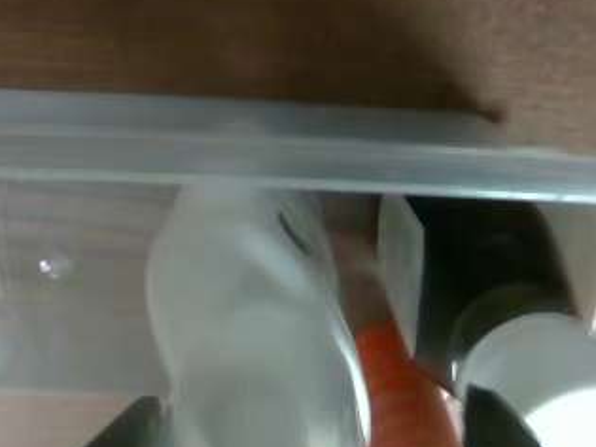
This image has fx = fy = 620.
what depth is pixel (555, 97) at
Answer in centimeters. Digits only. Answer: 19.5
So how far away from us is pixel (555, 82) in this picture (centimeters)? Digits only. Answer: 19.3
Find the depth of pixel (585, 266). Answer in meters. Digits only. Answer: 0.216
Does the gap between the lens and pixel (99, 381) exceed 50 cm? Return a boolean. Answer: false
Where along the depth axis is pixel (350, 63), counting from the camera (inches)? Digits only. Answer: 7.5
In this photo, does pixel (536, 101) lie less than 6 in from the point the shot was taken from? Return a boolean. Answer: false
